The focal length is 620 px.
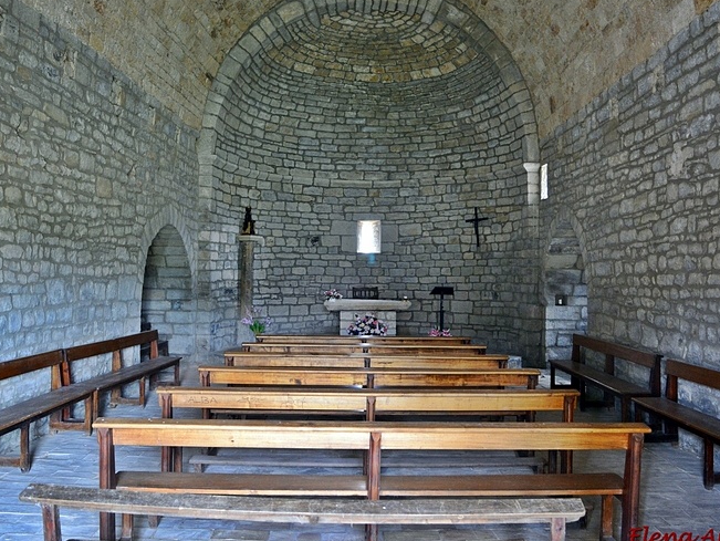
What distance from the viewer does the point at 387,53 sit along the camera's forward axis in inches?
462

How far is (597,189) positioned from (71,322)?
631 cm

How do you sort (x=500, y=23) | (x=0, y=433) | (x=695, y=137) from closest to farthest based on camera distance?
(x=0, y=433) < (x=695, y=137) < (x=500, y=23)

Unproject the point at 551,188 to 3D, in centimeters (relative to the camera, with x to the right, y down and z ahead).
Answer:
(297, -127, 962)

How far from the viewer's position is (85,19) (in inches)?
250

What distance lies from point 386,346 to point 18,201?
4024 mm

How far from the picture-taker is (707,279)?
5.30m

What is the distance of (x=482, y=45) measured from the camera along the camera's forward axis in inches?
402

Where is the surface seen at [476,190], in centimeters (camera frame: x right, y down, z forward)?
(222, -152, 1184)

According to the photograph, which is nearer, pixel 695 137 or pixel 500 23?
pixel 695 137

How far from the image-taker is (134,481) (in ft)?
10.7

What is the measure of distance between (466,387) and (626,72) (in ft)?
13.3

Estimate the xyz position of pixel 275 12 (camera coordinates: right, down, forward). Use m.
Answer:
(-1.36, -4.18, 9.95)

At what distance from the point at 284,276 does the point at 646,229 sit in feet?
24.4

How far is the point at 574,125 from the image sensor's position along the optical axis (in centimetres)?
856

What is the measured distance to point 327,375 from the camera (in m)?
5.07

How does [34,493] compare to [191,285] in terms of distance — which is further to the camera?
[191,285]

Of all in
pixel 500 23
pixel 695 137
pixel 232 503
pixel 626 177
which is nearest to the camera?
pixel 232 503

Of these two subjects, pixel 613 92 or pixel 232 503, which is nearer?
pixel 232 503

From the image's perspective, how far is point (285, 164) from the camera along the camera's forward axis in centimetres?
1224

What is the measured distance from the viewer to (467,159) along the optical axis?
1196 centimetres

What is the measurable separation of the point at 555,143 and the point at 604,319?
10.2 feet

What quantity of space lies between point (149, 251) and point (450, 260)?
5.70m
